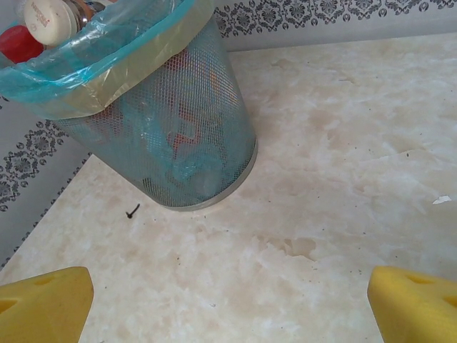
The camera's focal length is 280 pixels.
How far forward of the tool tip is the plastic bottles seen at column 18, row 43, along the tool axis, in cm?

approximately 18.1 cm

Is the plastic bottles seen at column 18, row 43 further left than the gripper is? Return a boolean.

true

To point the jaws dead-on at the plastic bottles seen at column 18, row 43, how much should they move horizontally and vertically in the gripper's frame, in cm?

left: 17.0 cm, up: 7.0 cm

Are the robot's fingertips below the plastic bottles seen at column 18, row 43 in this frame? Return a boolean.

true

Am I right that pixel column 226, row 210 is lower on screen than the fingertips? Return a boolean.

false

